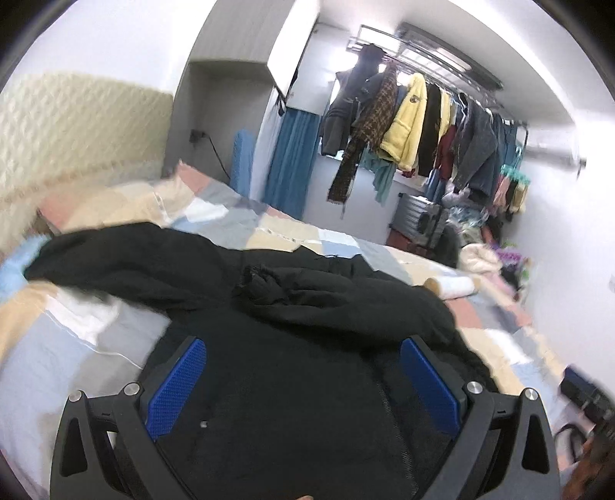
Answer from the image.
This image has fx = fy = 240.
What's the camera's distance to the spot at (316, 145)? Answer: 2.04 m
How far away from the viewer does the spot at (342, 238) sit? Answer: 0.97 m
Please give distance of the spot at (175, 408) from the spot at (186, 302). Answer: 0.29 m
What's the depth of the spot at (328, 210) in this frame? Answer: 2.44 m
